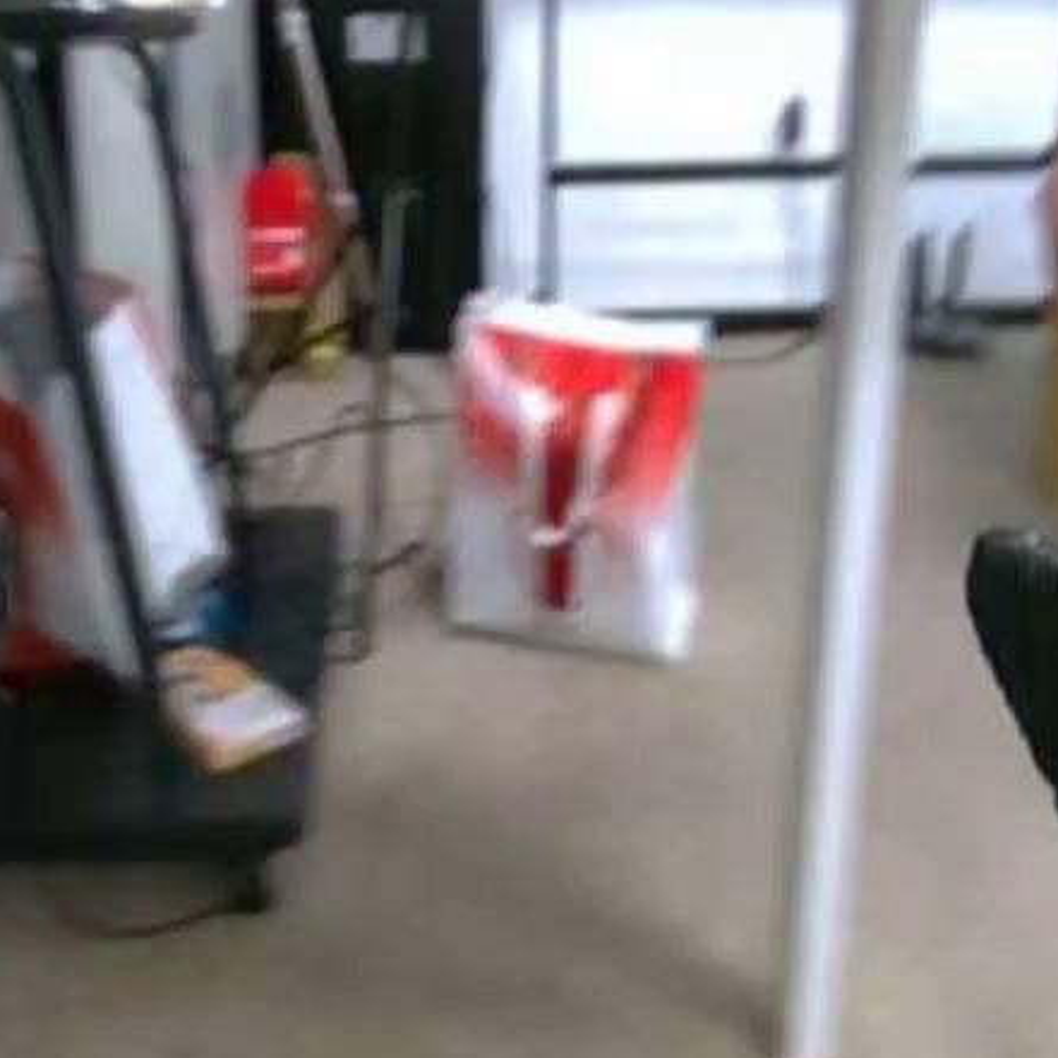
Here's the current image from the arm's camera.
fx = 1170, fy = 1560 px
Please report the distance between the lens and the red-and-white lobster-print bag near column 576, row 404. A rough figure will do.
That's 134 centimetres.
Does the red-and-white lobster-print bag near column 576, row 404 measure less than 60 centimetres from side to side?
yes
